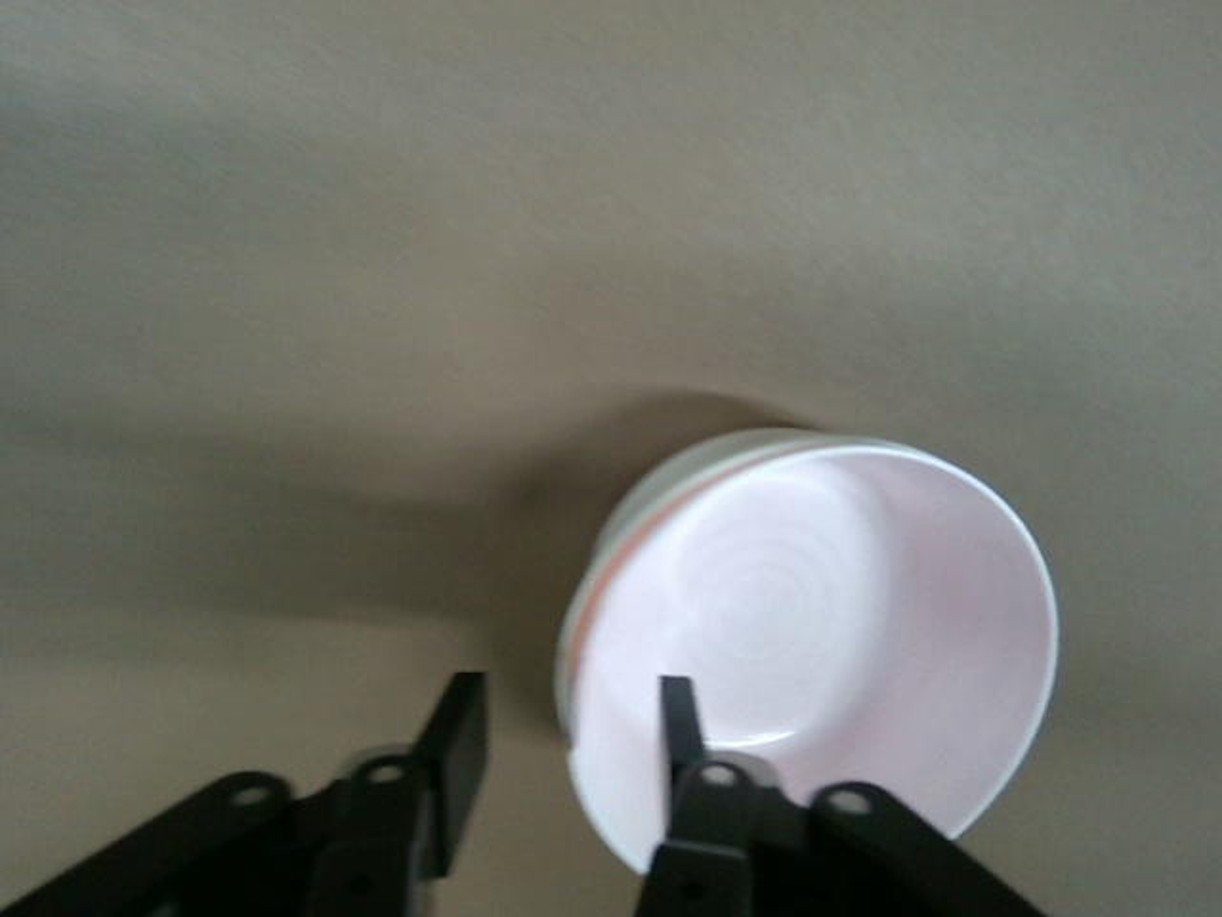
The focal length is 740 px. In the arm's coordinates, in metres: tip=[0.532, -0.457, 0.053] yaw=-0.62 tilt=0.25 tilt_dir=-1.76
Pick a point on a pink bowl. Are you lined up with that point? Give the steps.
Pink bowl: pixel (823, 631)
Spot straight below the gripper: (569, 734)
Error right in the picture ≈ 0.072 m
Error up in the picture ≈ 0.002 m
Picture right, in the arm's axes = (cos(yaw), sin(yaw)) = (cos(-0.62), sin(-0.62)) = (0.814, -0.581)
Picture up, in the arm's axes = (-sin(yaw), cos(yaw)) = (0.581, 0.814)
Move = error right × picture right + error up × picture up = 0.072 × (0.814, -0.581) + 0.002 × (0.581, 0.814) = (0.060, -0.040) m
Goal = tip + move = (0.532, -0.457) + (0.060, -0.040) = (0.592, -0.497) m
Length of the move = √(0.060² + (-0.040)²) = 0.072 m
Lined up (within 0.02 m)? 0.072 ≥ 0.02, so no
